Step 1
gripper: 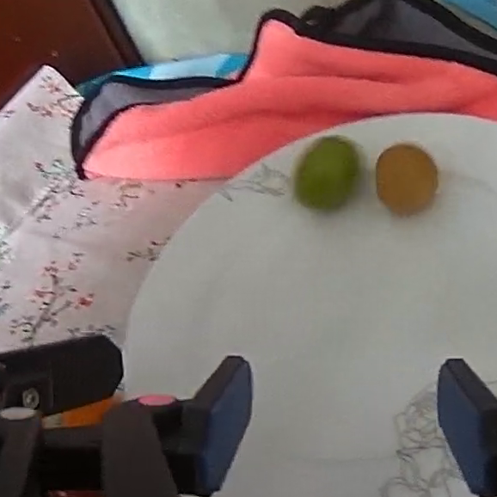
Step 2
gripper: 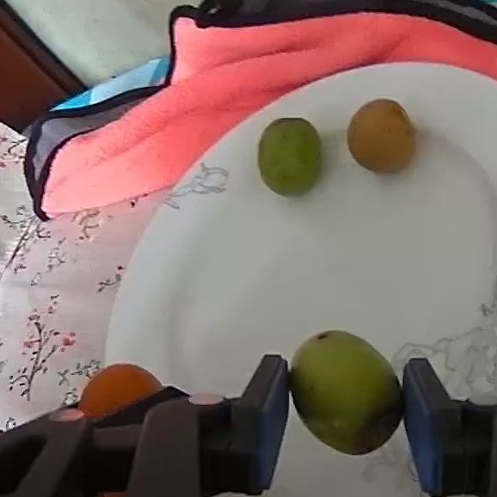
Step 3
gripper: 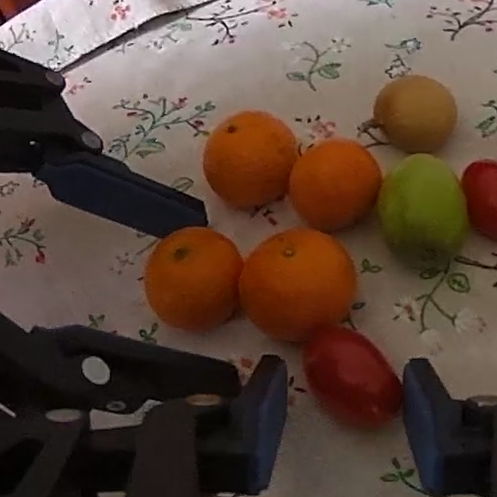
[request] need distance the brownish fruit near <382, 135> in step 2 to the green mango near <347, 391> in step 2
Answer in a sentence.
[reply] From the brownish fruit near <382, 135> in step 2 to the green mango near <347, 391> in step 2 it is 13.5 cm.
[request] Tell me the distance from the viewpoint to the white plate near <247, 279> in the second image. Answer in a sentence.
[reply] The depth of the white plate near <247, 279> in the second image is 26.4 cm.
